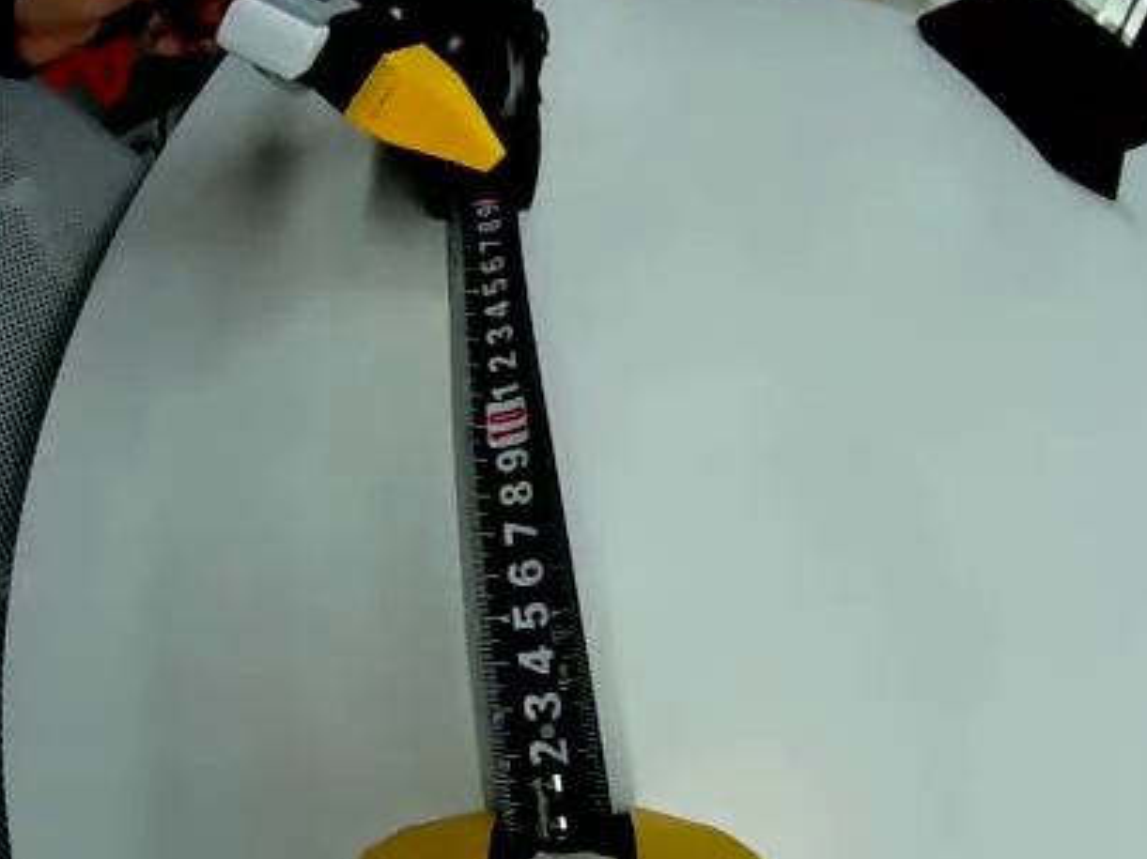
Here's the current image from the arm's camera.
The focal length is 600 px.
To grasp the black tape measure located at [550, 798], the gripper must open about 2.3 centimetres.
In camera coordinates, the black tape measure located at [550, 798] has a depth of 10.9 centimetres.
